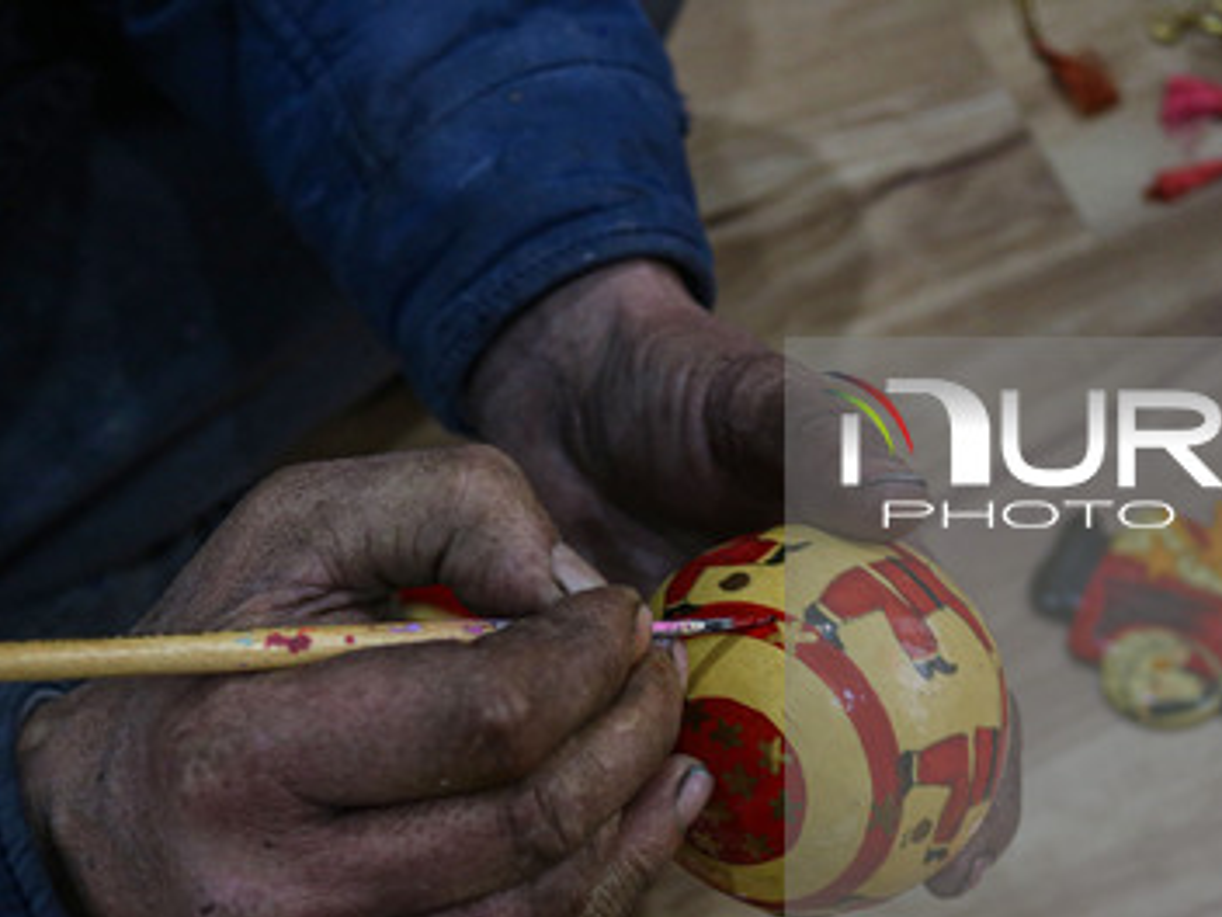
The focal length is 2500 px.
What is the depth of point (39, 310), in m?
0.56
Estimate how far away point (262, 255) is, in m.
0.59
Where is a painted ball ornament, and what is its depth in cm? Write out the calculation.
Position in the image: (834, 720)
Edge pixels: (814, 529), (855, 904)
Size in pixels = sqrt((855 - 814)**2 + (904 - 529)**2) = 377 px
Real size ~ 6.8 cm
Distance = focal length * real size / size in pixels = 2500 * 6.8 / 377 = 45.1 cm
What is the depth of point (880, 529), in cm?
46.9
